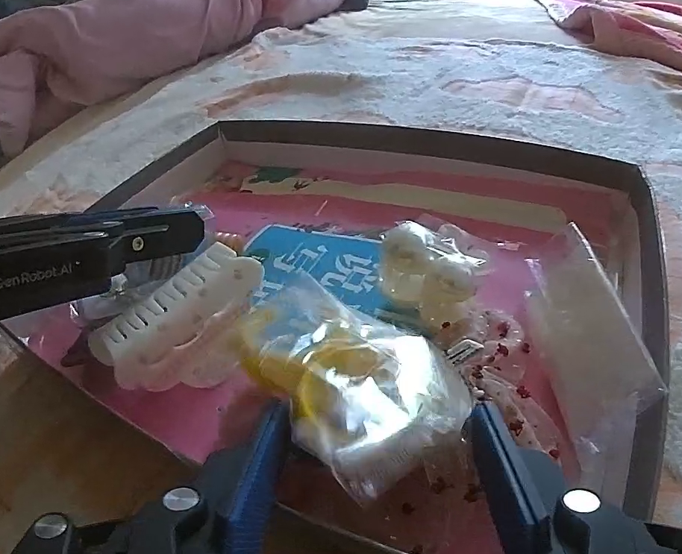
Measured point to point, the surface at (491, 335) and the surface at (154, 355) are 5 in apart.
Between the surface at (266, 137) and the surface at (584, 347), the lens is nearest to the surface at (584, 347).
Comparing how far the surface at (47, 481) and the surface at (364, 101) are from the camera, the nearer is the surface at (47, 481).
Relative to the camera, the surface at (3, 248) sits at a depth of 4 in.
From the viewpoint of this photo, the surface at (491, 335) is 6 in away.
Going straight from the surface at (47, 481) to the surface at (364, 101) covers 16 in.
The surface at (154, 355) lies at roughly 6 in from the camera.
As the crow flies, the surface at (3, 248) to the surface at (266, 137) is 10 in.
